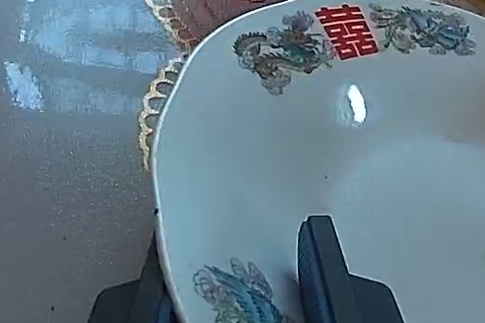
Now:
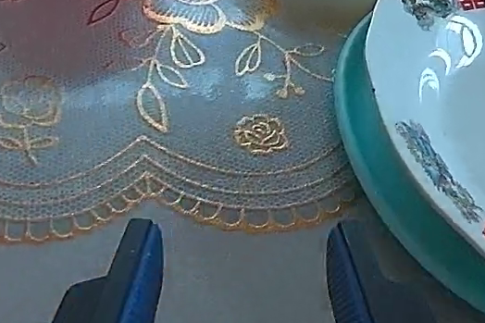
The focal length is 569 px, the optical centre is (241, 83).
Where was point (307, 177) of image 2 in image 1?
out of view
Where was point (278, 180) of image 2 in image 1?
out of view
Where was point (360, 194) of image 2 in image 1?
out of view
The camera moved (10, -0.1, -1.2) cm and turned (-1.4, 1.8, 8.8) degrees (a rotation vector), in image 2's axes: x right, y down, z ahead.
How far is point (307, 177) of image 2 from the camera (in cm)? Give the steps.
In image 1: out of view, so can't triangulate
Estimated depth ≈ 21.6 cm
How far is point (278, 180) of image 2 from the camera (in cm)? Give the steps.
In image 1: out of view, so can't triangulate
Estimated depth ≈ 21.3 cm
